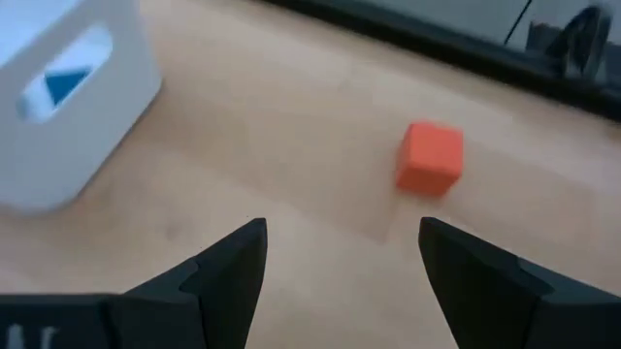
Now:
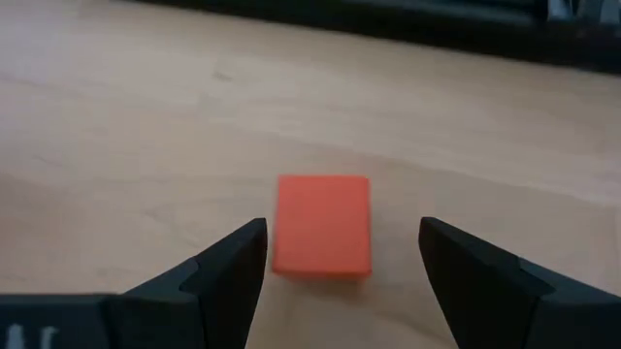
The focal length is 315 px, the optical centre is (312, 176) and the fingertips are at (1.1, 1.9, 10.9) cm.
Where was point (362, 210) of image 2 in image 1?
[458, 147]
